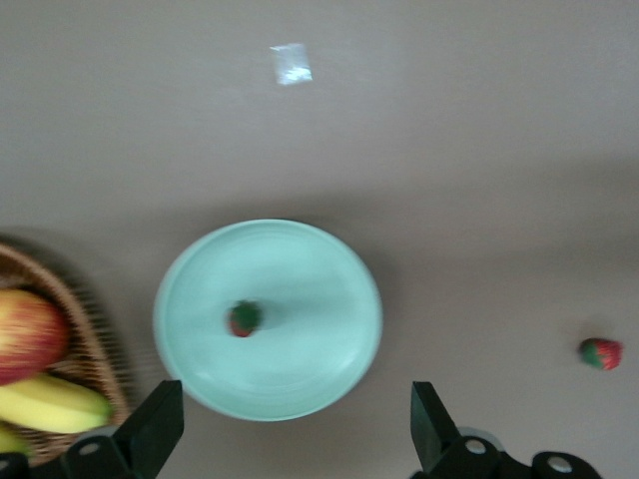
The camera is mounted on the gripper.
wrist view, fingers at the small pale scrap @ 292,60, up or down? Direction: up.
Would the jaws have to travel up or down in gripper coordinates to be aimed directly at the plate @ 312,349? Shift down.
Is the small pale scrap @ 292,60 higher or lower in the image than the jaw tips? In the image, the small pale scrap @ 292,60 appears higher than the jaw tips.
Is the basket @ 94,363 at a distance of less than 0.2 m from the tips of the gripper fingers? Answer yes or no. No
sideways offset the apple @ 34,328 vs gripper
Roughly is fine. Close to 0.21 m to the left.
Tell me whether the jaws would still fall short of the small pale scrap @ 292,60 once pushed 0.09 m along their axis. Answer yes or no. Yes
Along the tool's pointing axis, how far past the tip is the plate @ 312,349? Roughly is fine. About 0.21 m along the axis.
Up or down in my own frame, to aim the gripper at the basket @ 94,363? You'd move down.
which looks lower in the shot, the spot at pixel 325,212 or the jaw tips The jaw tips are lower in the shot.
